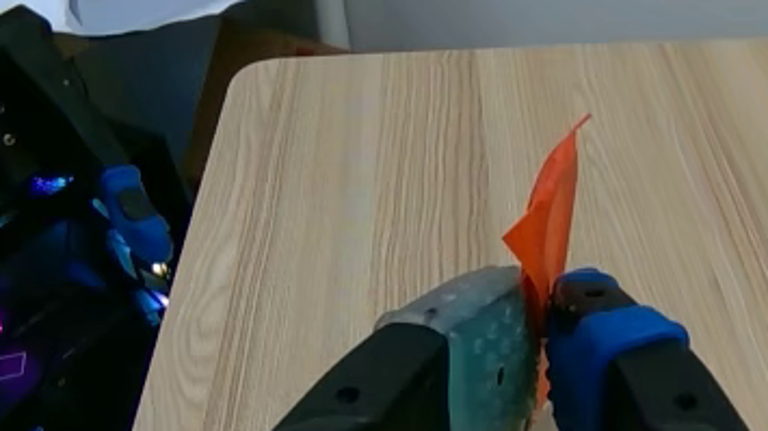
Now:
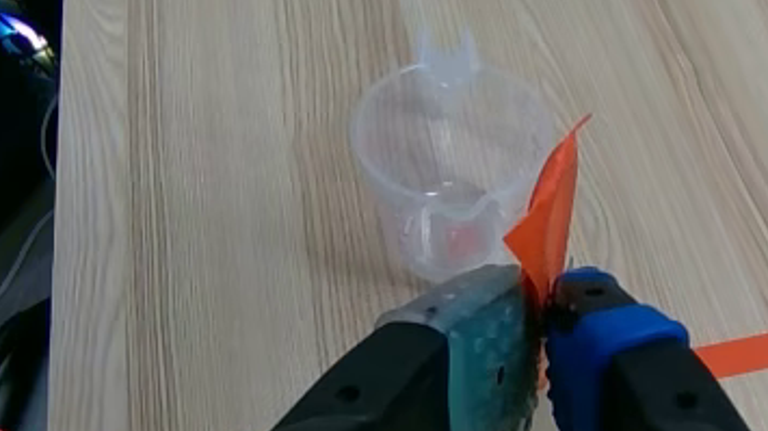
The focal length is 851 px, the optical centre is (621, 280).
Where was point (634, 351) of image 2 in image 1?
on the gripper
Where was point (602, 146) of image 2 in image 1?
out of view
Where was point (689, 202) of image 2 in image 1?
out of view
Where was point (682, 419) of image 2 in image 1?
on the gripper
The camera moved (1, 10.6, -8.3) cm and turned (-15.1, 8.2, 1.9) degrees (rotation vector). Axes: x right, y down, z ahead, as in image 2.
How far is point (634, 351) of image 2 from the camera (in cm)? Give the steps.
In image 1: it moves with the camera, so can't triangulate
Depth by eye ≈ 10.1 cm
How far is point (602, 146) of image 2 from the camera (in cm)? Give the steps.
In image 1: out of view, so can't triangulate
Depth by eye ≈ 51.8 cm
